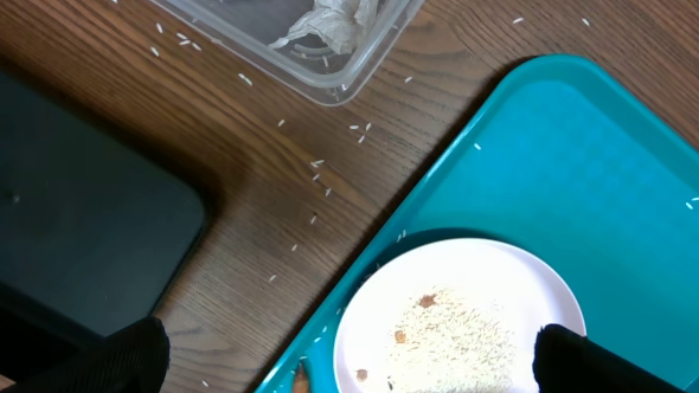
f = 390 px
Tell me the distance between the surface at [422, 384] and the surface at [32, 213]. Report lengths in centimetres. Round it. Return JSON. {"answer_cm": 32}
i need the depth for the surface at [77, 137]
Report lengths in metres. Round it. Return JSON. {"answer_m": 0.27}
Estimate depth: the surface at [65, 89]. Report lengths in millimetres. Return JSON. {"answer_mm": 266}
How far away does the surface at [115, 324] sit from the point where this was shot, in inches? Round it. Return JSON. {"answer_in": 12}
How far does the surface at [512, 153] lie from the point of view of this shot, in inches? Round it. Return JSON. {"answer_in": 11}
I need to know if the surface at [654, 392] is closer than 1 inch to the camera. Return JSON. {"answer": false}
